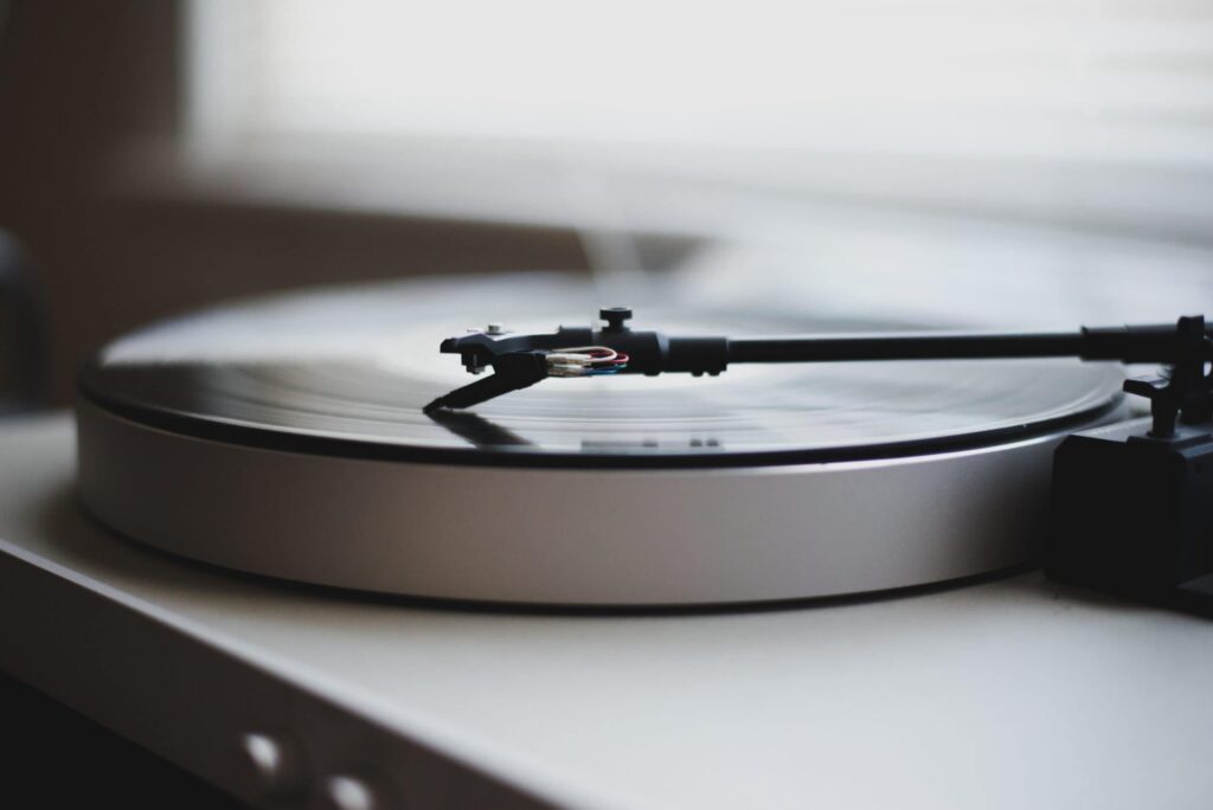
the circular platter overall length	26.8 cm
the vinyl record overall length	31.6 cm
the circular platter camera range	54.4 cm
